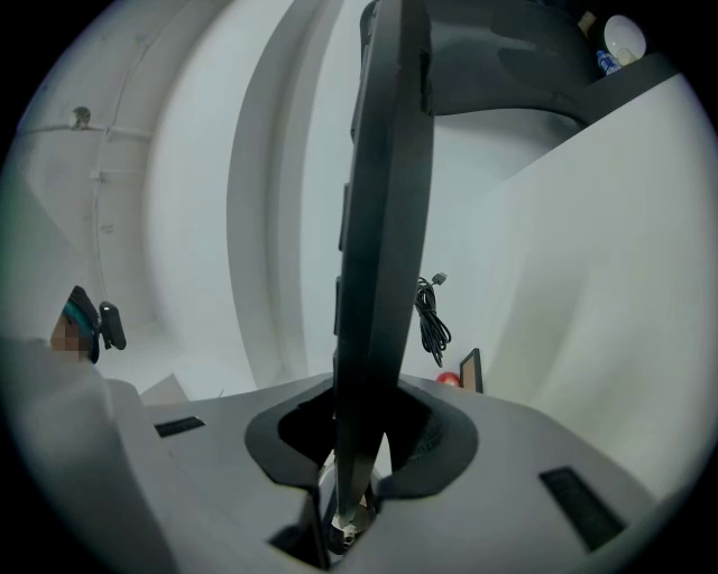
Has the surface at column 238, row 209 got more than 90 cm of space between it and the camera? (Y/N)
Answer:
N.
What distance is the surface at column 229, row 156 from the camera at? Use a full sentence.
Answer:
Judging by eye, the surface at column 229, row 156 is 37.1 cm from the camera.
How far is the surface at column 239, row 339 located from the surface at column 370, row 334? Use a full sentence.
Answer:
The estimated distance from the surface at column 370, row 334 to the surface at column 239, row 339 is 69.3 cm.
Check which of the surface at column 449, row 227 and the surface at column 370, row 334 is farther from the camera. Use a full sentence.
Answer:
Of the surface at column 449, row 227 and the surface at column 370, row 334, the one farther from the camera is the surface at column 449, row 227.
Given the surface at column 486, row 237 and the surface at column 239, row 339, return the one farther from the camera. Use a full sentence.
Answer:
Looking at the surface at column 486, row 237 and the surface at column 239, row 339, the one further back is the surface at column 239, row 339.
